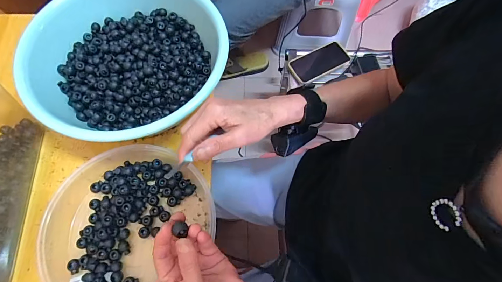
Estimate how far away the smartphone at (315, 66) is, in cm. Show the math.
Edge pixels: (292, 76), (344, 50)
True size across the line of sight ≈ 15.9 cm
Apparent size = √((344 - 292)² + (76 - 50)²) = 58 px
Focal length ≈ 280 px
Distance from the camera = focal length × true size / apparent size = 280 × 15.9 / 58 = 76.8 cm
